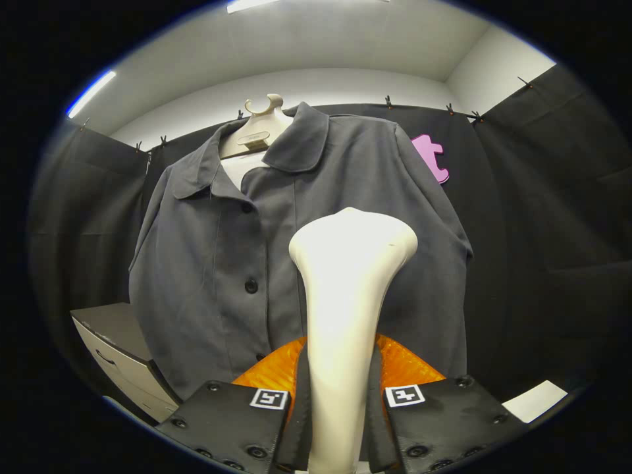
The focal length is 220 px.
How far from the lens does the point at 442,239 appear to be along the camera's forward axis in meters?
0.167

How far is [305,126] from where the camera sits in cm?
23.6

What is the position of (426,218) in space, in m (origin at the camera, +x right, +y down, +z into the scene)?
(0.102, -0.021, 0.180)

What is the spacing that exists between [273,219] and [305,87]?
2.064 m

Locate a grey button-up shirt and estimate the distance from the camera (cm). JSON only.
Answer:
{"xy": [228, 263], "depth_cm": 22.4}

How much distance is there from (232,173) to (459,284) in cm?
28.7

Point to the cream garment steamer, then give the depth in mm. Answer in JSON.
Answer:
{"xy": [347, 296], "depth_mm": 112}

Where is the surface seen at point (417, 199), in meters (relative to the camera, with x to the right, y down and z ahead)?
(0.097, -0.044, 0.191)

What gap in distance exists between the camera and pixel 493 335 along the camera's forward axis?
1.957ft

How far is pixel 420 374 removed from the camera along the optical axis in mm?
73

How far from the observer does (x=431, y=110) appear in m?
0.855

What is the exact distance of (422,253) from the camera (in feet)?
0.583

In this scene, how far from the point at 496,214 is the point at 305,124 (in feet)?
2.994

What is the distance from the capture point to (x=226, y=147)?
0.288 m

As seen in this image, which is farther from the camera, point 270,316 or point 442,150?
point 442,150

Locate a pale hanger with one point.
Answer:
(257,125)

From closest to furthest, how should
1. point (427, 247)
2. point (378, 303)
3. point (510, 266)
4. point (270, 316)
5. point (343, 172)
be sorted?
point (378, 303), point (427, 247), point (270, 316), point (343, 172), point (510, 266)

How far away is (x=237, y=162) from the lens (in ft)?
0.858

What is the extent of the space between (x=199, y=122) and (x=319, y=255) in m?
2.178

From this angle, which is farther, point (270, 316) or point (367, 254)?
point (270, 316)
